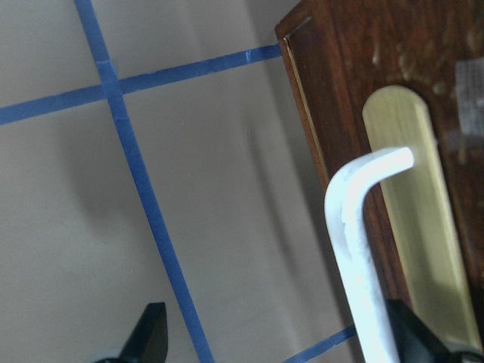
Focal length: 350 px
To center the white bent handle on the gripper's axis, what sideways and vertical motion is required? right by 2.8 centimeters, up by 6.0 centimeters
